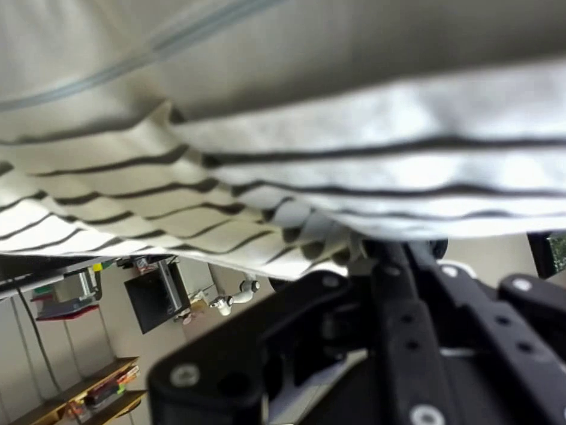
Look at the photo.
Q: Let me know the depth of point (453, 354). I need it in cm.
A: It's roughly 9.4 cm from the lens.
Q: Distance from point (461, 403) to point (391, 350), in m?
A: Looks like 0.016 m.
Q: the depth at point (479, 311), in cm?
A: It's about 9.8 cm away.
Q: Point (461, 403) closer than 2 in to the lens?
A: No.
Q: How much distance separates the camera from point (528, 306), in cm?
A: The camera is 11.0 cm from point (528, 306).
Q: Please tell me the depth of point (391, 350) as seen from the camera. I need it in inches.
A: I'd estimate 3.3 in.
